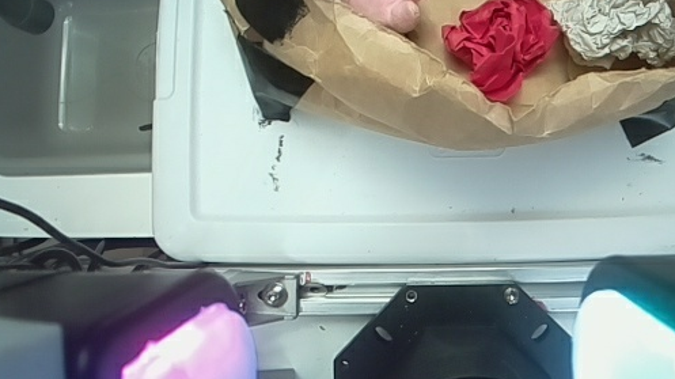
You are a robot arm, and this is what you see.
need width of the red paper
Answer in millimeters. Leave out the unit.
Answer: 57
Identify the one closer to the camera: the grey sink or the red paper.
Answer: red paper
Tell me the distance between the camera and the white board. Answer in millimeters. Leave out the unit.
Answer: 281
